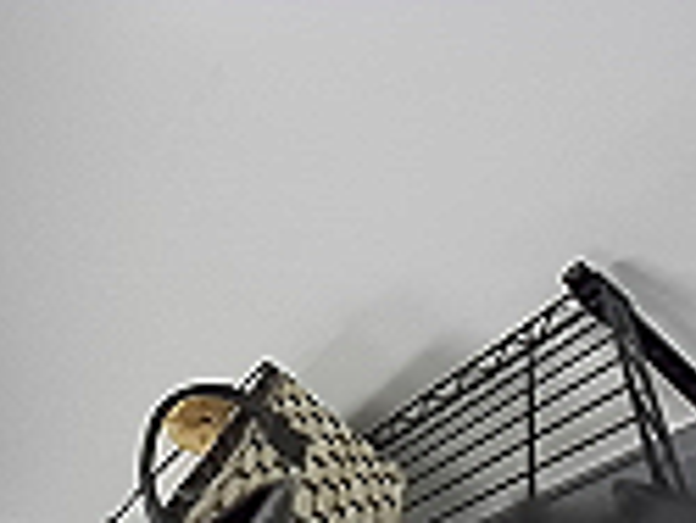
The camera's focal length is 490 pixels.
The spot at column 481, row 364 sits 546 millimeters from the camera.
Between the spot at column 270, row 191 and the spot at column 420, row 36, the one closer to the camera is the spot at column 420, row 36.
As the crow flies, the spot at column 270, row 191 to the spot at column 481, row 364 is 307 millimeters.
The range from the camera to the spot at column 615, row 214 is 428 millimeters.
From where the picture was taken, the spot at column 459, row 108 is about 432 millimeters away.
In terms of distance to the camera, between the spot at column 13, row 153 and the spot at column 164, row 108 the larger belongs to the spot at column 13, row 153.
